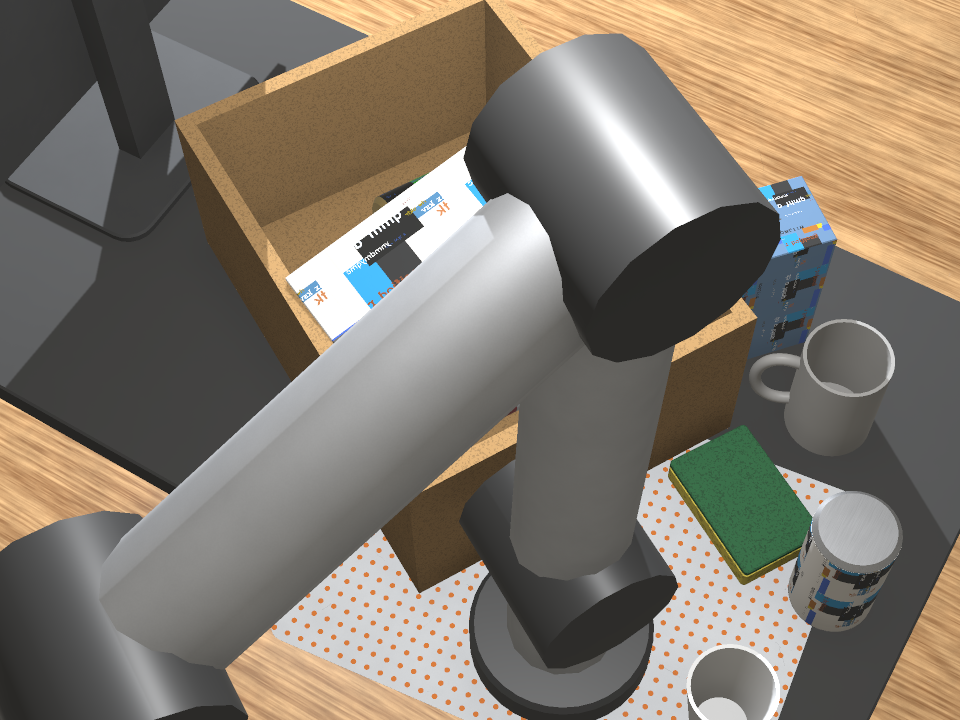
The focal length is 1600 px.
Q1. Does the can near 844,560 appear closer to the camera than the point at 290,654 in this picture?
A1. yes

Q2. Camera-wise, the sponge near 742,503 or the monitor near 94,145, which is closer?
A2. The sponge is the nearer one.

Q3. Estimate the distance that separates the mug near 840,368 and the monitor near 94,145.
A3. 0.72 meters

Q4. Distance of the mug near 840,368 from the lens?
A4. It's about 1.35 meters away.

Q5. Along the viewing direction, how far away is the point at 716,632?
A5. Somewhere near 1.26 meters.

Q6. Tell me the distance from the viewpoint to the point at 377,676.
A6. It's roughly 1.24 meters from the lens.

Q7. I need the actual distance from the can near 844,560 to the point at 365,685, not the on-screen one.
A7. Somewhere around 1.19 meters.

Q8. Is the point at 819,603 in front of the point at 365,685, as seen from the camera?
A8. yes

